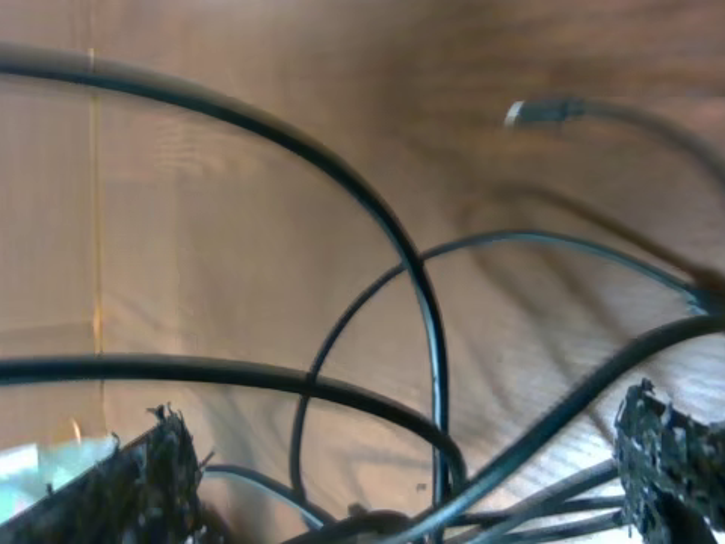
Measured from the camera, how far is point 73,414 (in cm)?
89.9

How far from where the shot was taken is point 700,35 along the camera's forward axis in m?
0.173

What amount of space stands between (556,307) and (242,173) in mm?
322

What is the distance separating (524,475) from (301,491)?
8.99 inches

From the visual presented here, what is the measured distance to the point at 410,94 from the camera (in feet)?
0.946

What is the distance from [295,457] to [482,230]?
0.266 m

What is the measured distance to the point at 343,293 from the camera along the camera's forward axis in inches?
13.77

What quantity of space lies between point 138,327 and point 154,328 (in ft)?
0.229

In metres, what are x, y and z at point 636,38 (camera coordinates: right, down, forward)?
(0.111, -0.094, 0.190)

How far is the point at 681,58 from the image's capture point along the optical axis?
17.8 cm

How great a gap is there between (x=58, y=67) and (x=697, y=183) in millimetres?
932

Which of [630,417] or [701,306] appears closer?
[630,417]

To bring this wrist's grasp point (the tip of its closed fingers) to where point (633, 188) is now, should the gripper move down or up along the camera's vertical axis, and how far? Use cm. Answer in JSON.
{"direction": "up", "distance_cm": 6.9}

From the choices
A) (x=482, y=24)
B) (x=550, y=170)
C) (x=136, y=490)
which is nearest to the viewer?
(x=136, y=490)

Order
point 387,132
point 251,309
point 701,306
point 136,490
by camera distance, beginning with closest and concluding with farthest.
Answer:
point 136,490
point 701,306
point 387,132
point 251,309

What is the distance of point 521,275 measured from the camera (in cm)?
23.8

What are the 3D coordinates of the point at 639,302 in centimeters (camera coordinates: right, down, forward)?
(11.5, 1.3, 19.6)

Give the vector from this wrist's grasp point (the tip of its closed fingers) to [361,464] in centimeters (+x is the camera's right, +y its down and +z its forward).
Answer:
(-0.6, 10.1, 25.0)

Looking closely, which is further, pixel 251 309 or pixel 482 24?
pixel 251 309

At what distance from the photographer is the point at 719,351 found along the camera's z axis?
0.175 metres

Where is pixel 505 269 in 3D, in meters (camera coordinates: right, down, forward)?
(0.073, -0.001, 0.245)

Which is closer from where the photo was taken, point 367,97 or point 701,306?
point 701,306

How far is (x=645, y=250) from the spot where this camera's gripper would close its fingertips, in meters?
0.154

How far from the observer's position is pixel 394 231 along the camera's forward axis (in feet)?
0.999

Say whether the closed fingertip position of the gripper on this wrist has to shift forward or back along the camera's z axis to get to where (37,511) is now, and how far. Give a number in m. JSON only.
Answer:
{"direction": "back", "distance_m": 0.029}

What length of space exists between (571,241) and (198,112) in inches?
17.02

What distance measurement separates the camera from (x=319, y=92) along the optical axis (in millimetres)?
356
